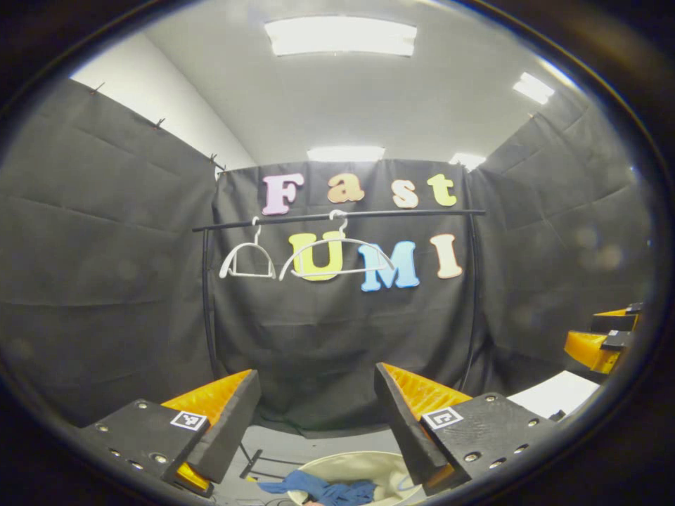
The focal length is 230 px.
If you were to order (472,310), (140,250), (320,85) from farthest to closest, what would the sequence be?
(320,85)
(472,310)
(140,250)

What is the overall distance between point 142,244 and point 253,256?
0.717 m

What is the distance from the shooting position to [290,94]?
192.7 cm

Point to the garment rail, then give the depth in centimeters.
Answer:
(337, 216), 68.9 centimeters

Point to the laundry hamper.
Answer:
(316, 467)

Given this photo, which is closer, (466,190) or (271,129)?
(466,190)

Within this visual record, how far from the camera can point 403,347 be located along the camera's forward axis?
115.6 cm

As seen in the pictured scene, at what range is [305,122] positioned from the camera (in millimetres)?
2462

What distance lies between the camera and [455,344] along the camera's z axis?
3.608 feet

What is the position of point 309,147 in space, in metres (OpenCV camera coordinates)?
(-0.390, -1.800, 3.007)

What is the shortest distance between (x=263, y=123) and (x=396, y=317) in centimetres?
294.8

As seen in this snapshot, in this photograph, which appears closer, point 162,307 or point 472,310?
point 162,307

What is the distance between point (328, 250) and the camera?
140.5 cm

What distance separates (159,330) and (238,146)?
8.761 ft

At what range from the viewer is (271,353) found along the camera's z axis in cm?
119.8

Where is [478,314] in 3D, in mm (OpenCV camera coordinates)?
(848, 405, 1103)

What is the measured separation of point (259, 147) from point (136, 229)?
276.1 centimetres

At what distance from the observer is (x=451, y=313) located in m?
1.162

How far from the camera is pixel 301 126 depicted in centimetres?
252.3
